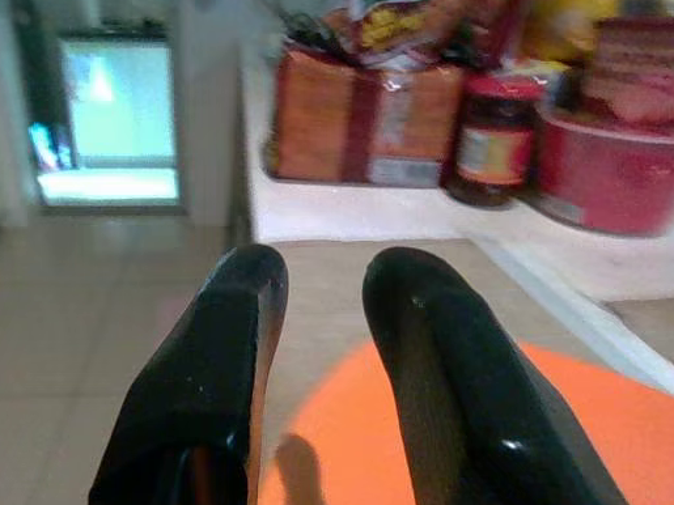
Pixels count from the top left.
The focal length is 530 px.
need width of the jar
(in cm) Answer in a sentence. The span of the jar from edge to edge is 6.2 centimeters.
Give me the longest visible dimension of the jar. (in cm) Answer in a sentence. The estimated length of the jar is 11.5 centimeters.
